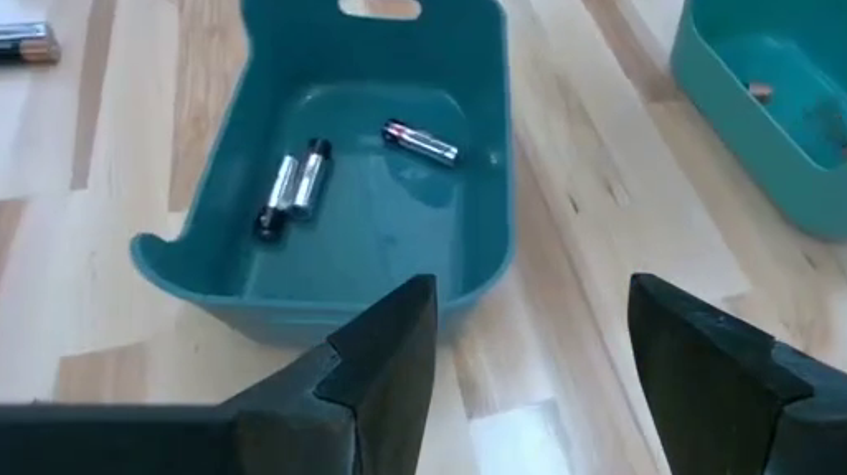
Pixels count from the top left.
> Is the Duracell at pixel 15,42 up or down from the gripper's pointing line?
Up.
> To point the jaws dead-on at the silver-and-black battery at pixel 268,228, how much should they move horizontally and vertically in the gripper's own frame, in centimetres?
12.1 cm to the left, 5.3 cm down.
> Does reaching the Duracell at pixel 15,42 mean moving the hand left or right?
Left.
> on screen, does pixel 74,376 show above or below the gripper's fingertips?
Below.
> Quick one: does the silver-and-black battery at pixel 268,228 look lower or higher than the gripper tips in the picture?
Higher.
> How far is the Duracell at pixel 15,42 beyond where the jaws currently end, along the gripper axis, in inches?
10.2 in.
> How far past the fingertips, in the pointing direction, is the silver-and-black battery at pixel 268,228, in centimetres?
16.3 cm.
